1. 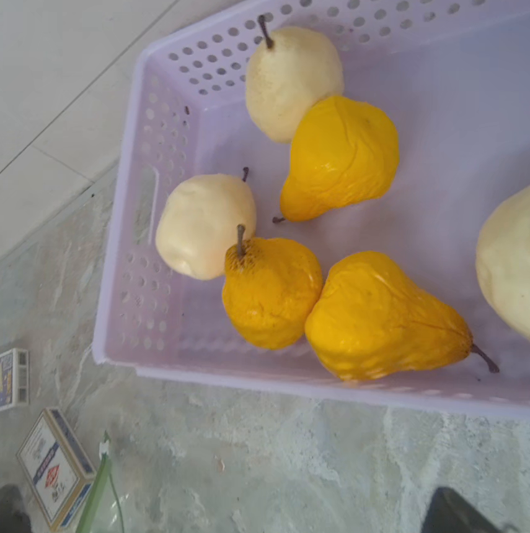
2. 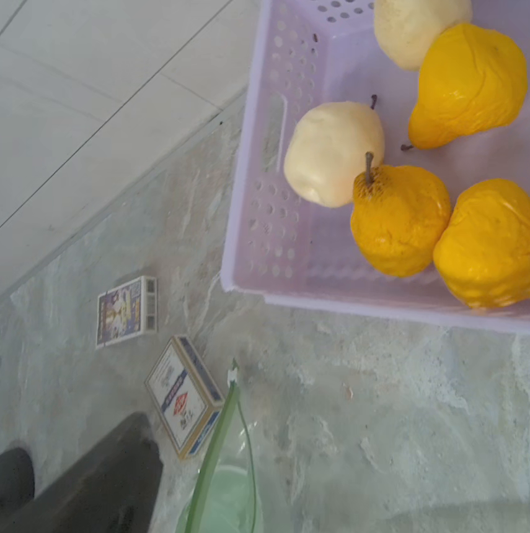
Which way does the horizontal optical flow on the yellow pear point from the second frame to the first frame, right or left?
left
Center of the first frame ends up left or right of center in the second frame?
right
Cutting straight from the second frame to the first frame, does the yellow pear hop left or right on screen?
left
